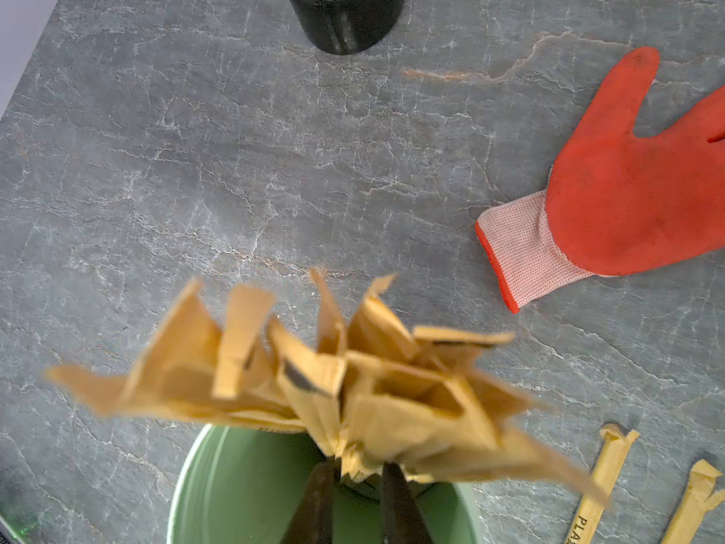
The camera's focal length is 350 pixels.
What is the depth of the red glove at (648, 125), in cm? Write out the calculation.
Physical size ≈ 13.2 cm
Edges: (627, 55), (689, 257)
Size in the image = √((689 − 627)² + (257 − 55)²) = 211 px
Distance from the camera = focal length × physical size / size in the image = 350 × 13.2 / 211 = 21.9 cm
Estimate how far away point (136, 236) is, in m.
0.325
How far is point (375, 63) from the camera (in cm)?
28.4
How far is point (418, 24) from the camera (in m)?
0.278
